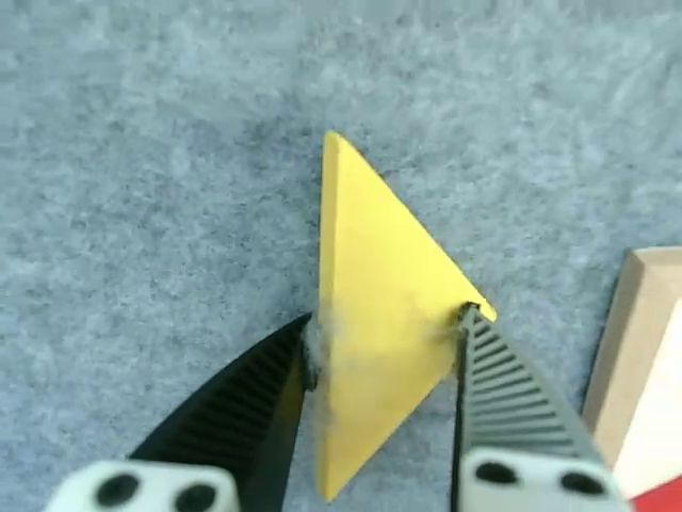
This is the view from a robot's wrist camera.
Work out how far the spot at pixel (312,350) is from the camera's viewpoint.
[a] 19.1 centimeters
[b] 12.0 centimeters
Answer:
[b]
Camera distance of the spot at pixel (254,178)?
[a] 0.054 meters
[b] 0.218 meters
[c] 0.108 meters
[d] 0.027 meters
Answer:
[c]
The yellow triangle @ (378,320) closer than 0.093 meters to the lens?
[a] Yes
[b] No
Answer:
[b]
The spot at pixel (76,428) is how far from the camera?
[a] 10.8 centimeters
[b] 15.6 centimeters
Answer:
[b]
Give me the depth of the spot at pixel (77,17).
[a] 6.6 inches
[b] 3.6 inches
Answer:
[b]
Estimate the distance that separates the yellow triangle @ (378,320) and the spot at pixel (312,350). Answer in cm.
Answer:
1.9 centimeters
